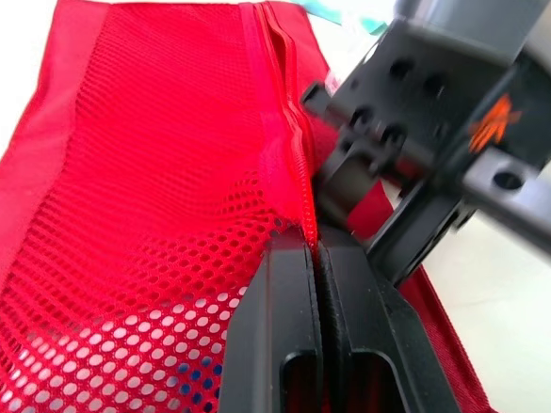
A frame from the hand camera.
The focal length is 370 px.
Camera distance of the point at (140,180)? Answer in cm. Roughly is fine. 15 centimeters
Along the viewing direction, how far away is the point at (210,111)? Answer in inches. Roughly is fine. 7 inches
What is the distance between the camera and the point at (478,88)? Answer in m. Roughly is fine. 0.09 meters
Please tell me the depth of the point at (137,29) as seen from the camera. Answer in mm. 223 millimeters
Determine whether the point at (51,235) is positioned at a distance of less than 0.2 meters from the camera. yes
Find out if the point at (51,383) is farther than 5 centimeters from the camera yes
